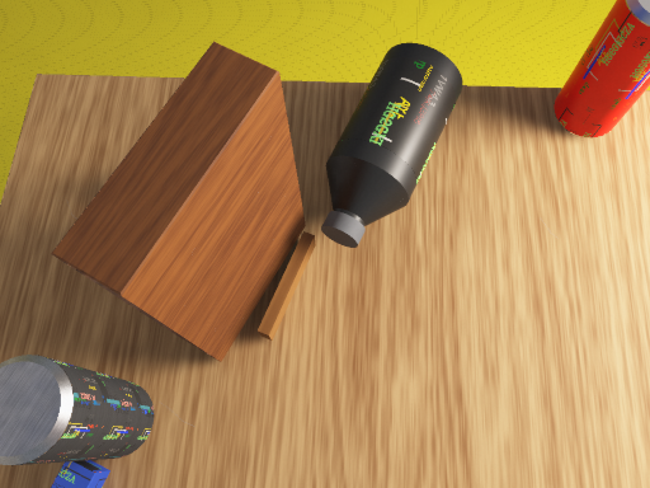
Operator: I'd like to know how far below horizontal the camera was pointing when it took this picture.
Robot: 70°
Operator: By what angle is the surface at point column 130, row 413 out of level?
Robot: 90°
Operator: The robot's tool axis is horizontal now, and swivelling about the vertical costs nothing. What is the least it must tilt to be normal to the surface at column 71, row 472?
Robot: 90°
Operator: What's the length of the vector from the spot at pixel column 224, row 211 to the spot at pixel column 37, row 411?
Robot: 13.4 cm
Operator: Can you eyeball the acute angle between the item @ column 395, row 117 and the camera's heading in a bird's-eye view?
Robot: 31°
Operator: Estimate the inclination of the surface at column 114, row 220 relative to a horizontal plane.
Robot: 0°
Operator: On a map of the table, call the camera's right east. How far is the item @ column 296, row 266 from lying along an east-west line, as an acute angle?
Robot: 67°
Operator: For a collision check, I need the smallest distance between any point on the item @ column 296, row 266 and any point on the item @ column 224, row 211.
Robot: 0.6 cm
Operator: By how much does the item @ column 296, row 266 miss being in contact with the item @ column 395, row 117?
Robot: 0.9 cm
